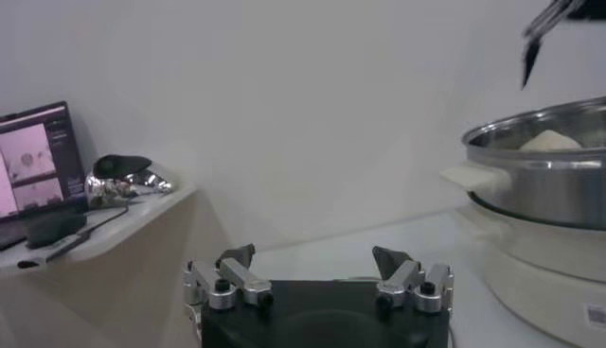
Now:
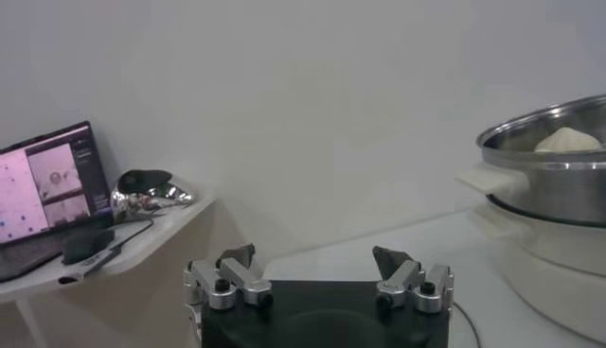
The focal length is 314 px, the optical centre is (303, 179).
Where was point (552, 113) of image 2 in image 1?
[537, 116]
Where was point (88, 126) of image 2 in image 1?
[65, 106]
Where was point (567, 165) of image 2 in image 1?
[550, 164]
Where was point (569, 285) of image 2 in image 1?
[545, 286]
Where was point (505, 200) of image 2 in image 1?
[485, 198]
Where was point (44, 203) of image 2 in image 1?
[14, 185]
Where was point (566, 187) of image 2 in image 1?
[547, 187]
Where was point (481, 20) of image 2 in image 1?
[472, 20]
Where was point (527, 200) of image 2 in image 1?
[508, 198]
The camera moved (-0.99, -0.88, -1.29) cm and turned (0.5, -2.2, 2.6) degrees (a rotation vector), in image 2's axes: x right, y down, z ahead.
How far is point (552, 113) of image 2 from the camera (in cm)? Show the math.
In image 1: (537, 116)
Lens distortion: small
Corrected for the turn = (537, 116) rotated by (-0.5, 2.2, -2.6) degrees = (553, 106)
Parallax in y = 106 − 113 = -7 px, too small to triangulate
Estimated depth ≈ 46.9 cm
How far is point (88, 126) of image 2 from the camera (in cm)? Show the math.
In image 1: (65, 106)
Lens distortion: small
Corrected for the turn = (65, 106) rotated by (-0.5, 2.2, -2.6) degrees = (81, 121)
Parallax in x = 81 − 88 = -7 px, too small to triangulate
Estimated depth ≈ 76.6 cm
